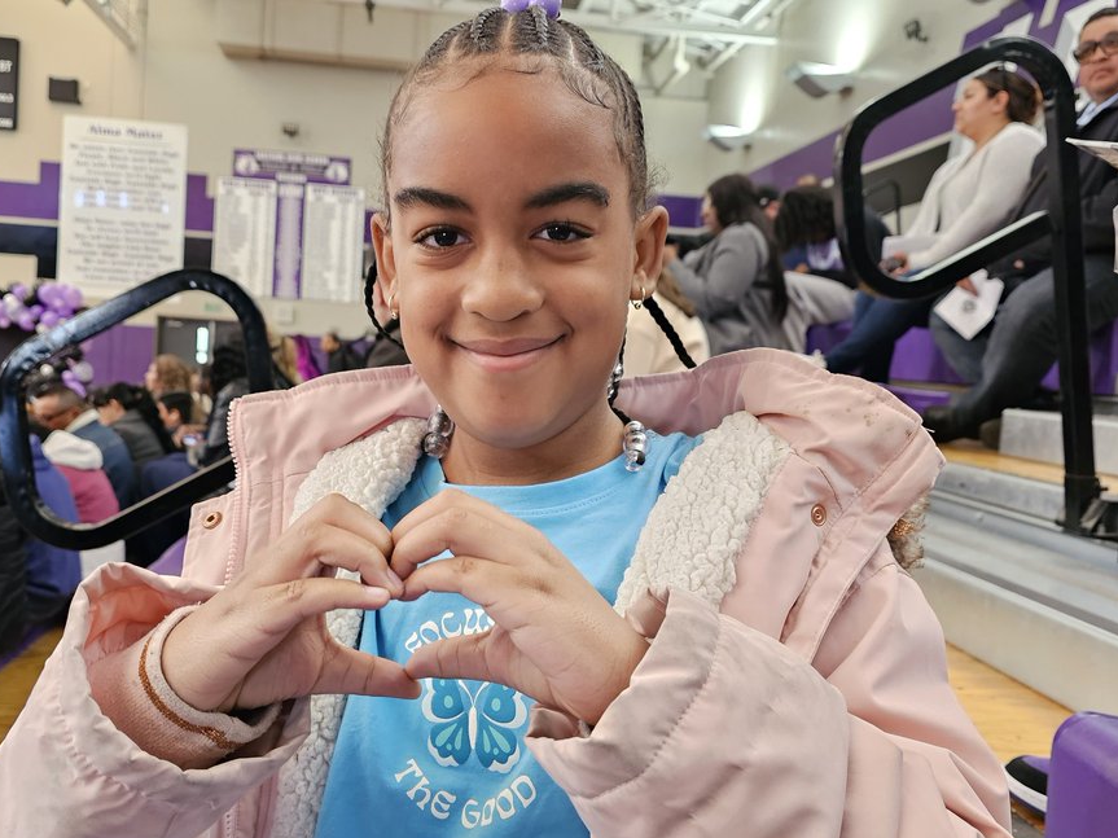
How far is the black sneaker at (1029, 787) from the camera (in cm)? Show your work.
Edge pixels: (1040, 756), (1040, 820)
Physical size parallel to the image plane ~ 9.7 cm
Apparent size = 820 - 756 = 64 px
Focal length ~ 960 px
Depth = focal length * physical size / apparent size = 960 * 9.7 / 64 = 145.5 cm
